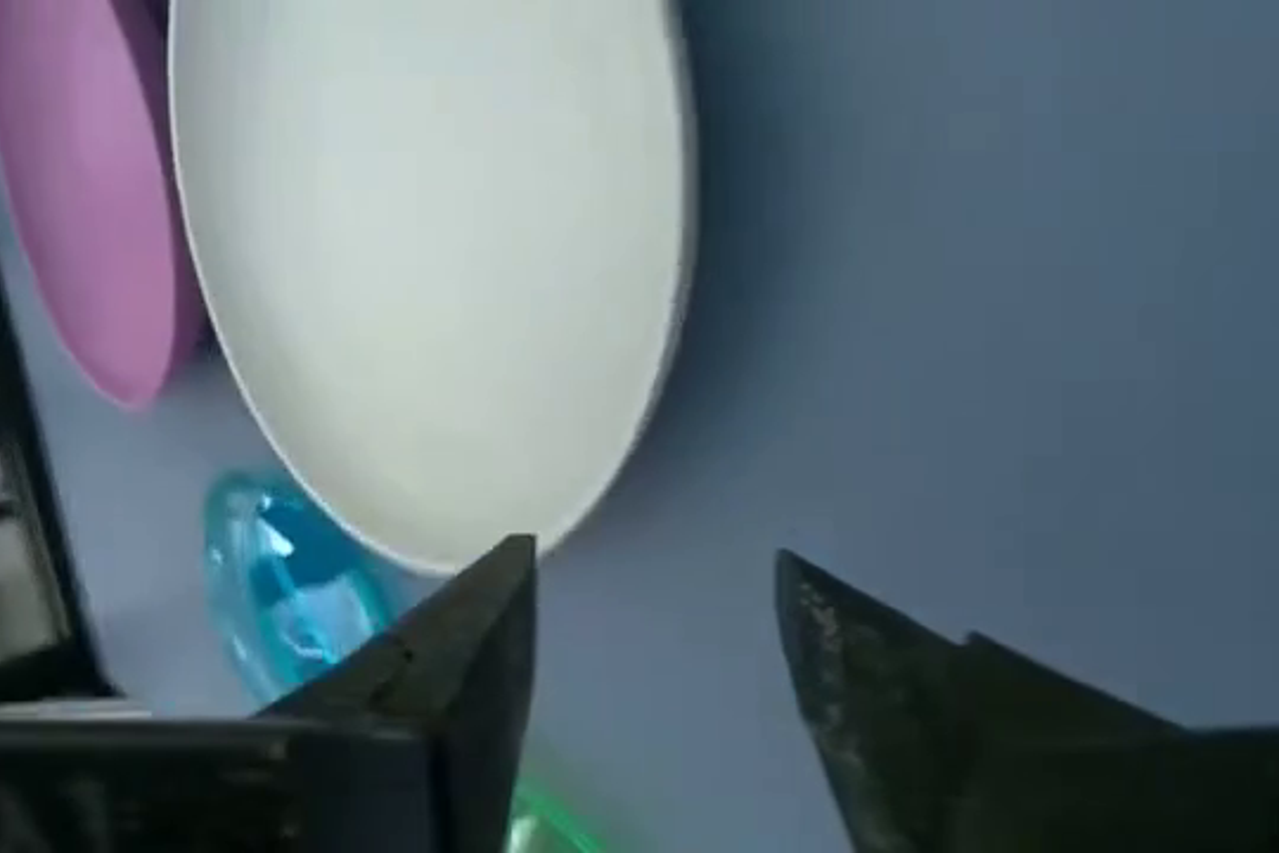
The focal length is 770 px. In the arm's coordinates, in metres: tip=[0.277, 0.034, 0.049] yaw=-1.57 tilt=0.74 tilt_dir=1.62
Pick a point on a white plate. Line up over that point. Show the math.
White plate: pixel (434, 145)
Spot straight below the gripper: (849, 430)
Error right in the image ≈ -0.116 m
Error up in the image ≈ 0.051 m
Image right, in the arm's axes = (cos(yaw), sin(yaw)) = (cos(-1.57), sin(-1.57)) = (0.001, -1.000)
Image up, in the arm's axes = (-sin(yaw), cos(yaw)) = (1.000, 0.001)
Move = error right × image right + error up × image up = -0.116 × (0.001, -1.000) + 0.051 × (1.000, 0.001) = (0.051, 0.116) m
New position = tip + move = (0.277, 0.034) + (0.051, 0.116) = (0.328, 0.150) m
Distance to move = √(0.051² + 0.116²) = 0.127 m
Lined up before the move (within 0.02 m)? 0.127 ≥ 0.02, so no
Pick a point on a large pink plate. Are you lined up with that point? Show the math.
Large pink plate: pixel (76, 58)
Spot straight below the gripper: (849, 430)
Error right in the image ≈ -0.347 m
Error up in the image ≈ 0.081 m
Image right, in the arm's axes = (cos(yaw), sin(yaw)) = (cos(-1.57), sin(-1.57)) = (0.001, -1.000)
Image up, in the arm's axes = (-sin(yaw), cos(yaw)) = (1.000, 0.001)
Move = error right × image right + error up × image up = -0.347 × (0.001, -1.000) + 0.081 × (1.000, 0.001) = (0.081, 0.347) m
New position = tip + move = (0.277, 0.034) + (0.081, 0.347) = (0.358, 0.381) m
Distance to move = √(0.081² + 0.347²) = 0.356 m
Lined up (within 0.02 m)? 0.356 ≥ 0.02, so no
